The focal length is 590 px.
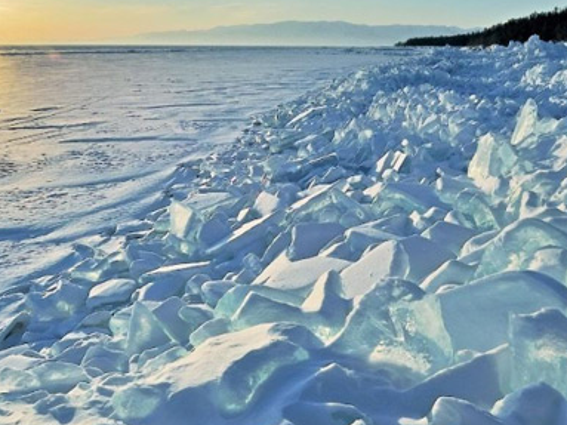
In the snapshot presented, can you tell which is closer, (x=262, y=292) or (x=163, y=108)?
(x=262, y=292)

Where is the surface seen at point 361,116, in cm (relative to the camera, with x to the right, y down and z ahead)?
(104, -128, 775)

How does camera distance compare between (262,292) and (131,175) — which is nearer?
(262,292)

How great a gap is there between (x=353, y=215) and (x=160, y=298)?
119 cm

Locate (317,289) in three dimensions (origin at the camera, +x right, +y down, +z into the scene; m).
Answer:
(0.12, 0.28, 2.12)

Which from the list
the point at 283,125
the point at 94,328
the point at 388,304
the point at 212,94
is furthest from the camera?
the point at 212,94

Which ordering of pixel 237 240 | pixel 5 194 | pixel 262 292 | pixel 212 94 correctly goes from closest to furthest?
pixel 262 292 < pixel 237 240 < pixel 5 194 < pixel 212 94

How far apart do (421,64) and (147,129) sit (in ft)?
41.3

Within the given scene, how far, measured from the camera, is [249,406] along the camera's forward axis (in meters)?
1.56

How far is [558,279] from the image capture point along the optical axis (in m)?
1.84

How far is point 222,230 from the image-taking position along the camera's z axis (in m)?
3.65

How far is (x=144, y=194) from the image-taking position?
17.4ft

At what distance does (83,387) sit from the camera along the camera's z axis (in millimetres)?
1903

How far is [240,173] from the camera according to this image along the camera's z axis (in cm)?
571

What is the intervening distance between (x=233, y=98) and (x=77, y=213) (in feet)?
30.1

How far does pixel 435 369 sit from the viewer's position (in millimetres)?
1617

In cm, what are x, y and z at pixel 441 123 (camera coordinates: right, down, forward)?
(155, -87, 576)

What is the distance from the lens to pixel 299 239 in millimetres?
2982

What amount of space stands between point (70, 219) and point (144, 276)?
1688 millimetres

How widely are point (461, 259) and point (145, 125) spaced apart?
26.1ft

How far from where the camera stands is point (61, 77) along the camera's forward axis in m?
21.5

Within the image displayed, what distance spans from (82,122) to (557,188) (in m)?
8.45
